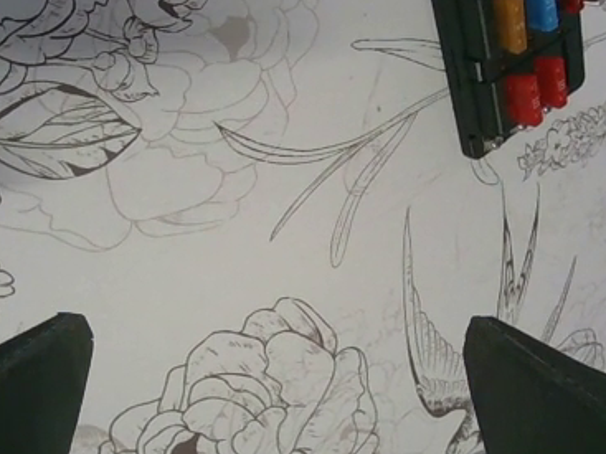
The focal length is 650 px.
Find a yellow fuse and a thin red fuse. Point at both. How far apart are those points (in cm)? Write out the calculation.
Yellow fuse: pixel (507, 4), depth ≈ 21.2 cm
Thin red fuse: pixel (522, 89), depth ≈ 22.9 cm
Offset in the image plane ≈ 2.7 cm
Depth offset = 22.9 - 21.2 = 1.7 cm
Total distance = √(offset in the image plane² + depth offset²) = √(2.7² + 1.7²) = 3.2 cm
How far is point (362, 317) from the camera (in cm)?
27.2
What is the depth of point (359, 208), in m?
0.249
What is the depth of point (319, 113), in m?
0.223
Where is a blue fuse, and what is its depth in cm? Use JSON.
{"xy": [540, 4], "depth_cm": 21.9}
